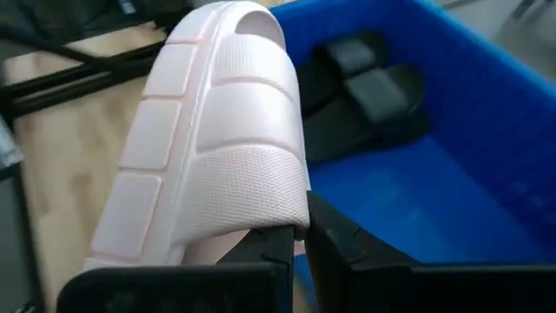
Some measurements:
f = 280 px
- closer to viewer point (529, 239) vs the pale pink slide at (217, 138): the pale pink slide at (217, 138)
- nearer the camera, point (460, 260) or point (180, 137): point (180, 137)
- point (250, 216) depth value: 7.6 centimetres
